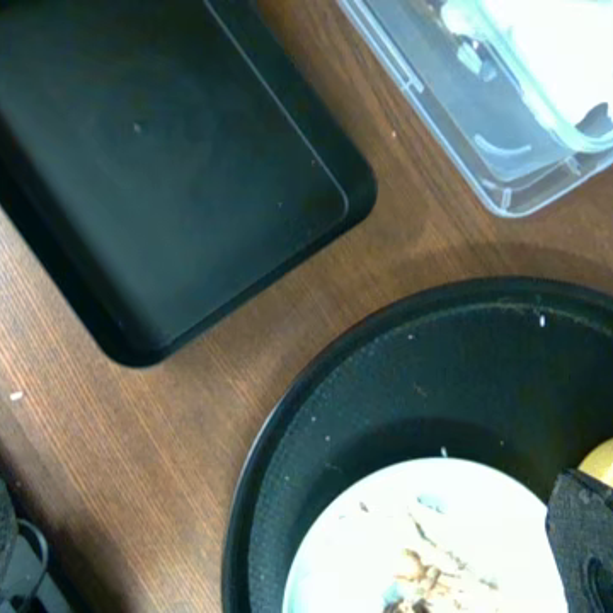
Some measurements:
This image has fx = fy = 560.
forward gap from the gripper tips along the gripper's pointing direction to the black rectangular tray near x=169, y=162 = 29.1 centimeters.
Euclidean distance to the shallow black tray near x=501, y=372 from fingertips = 30.6 centimeters.
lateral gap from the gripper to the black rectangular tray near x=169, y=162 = Left by 7.5 centimeters.
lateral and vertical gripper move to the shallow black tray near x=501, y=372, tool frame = Right by 14.3 centimeters and down by 12.6 centimeters.
